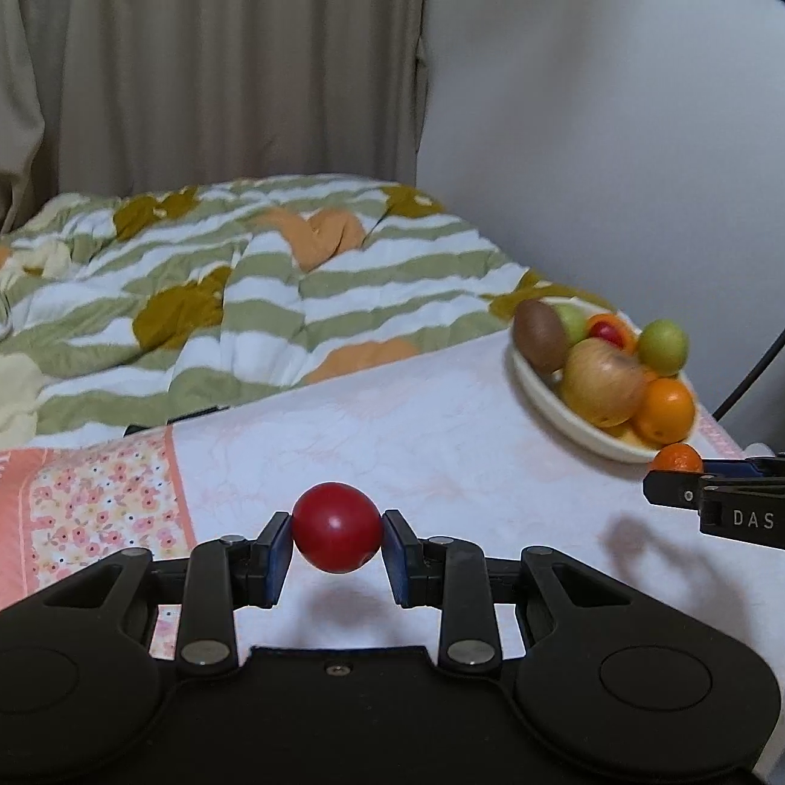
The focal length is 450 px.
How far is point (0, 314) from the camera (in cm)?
63.2
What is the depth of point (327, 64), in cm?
105.0
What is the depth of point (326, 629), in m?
0.221
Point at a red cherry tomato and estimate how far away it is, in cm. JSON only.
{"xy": [338, 529], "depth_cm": 14.1}
